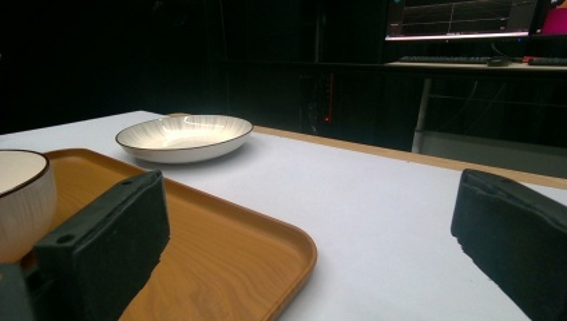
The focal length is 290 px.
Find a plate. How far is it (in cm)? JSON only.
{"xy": [186, 137], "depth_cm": 45.6}
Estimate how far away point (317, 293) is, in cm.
17.2
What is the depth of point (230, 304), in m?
0.161
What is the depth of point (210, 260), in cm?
19.5
